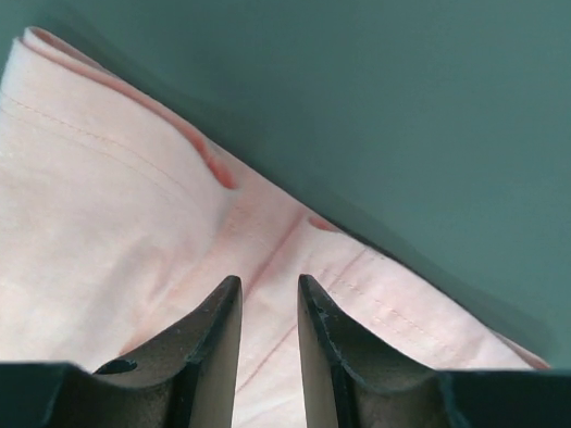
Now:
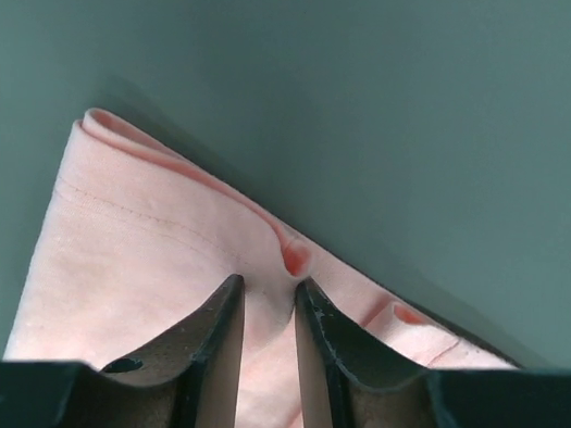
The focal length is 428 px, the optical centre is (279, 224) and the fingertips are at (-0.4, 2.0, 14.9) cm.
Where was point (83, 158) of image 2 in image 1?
[24, 72]
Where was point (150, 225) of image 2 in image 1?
[89, 142]
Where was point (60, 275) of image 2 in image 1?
[2, 192]
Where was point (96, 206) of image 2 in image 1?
[37, 121]
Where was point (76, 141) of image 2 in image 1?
[18, 56]
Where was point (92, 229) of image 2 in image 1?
[34, 145]
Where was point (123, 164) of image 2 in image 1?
[63, 79]
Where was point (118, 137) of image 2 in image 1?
[58, 52]
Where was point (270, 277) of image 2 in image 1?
[203, 196]
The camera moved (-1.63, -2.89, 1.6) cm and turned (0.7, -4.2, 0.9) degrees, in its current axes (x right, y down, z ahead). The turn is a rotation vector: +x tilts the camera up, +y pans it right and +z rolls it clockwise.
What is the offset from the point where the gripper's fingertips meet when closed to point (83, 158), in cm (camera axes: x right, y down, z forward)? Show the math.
In image 1: (24, 72)
Lens distortion: small
Without the rotation = (24, 72) rotated by (-0.7, 4.2, -0.9) degrees = (64, 87)
Parallax in y = 87 - 158 = -71 px
Pixels from centre = 87 - 224 = -137 px
Depth = (focal length · move down - pixels from centre · move ahead) / parallax = (428 · (-2.89) - (-137) · 1.6) / (-71) = (-1236.92 - (-219.2)) / (-71) = -1017.72 / (-71) = 14.3 cm
Right of the camera = (x - centre x) · depth / focal length = (83 - 279) · 14.3 / 428 = -6.5 cm
Down from the camera = (y - centre y) · depth / focal length = (158 - 224) · 14.3 / 428 = -2.2 cm
From the fingertips = (right, down, depth) - fingertips = (-6.5, -2.2, 14.3) - (-0.4, 2.0, 14.9) = (-6.1, -4.2, -0.6) cm
Between the fingers? no
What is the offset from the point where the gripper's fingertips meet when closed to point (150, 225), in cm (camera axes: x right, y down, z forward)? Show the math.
In image 1: (89, 142)
Lens distortion: small
Without the rotation = (89, 142) rotated by (-0.7, 4.2, -0.9) degrees = (125, 152)
Parallax in y = 152 - 225 = -73 px
Pixels from centre = 152 - 224 = -72 px
Depth = (focal length · move down - pixels from centre · move ahead) / parallax = (428 · (-2.89) - (-72) · 1.6) / (-73) = (-1236.92 - (-115.2)) / (-73) = -1121.72 / (-73) = 15.4 cm
Right of the camera = (x - centre x) · depth / focal length = (150 - 279) · 15.4 / 428 = -4.6 cm
Down from the camera = (y - centre y) · depth / focal length = (225 - 224) · 15.4 / 428 = 0.0 cm
From the fingertips = (right, down, depth) - fingertips = (-4.6, 0.0, 15.4) - (-0.4, 2.0, 14.9) = (-4.2, -2.0, 0.5) cm
Between the fingers? no
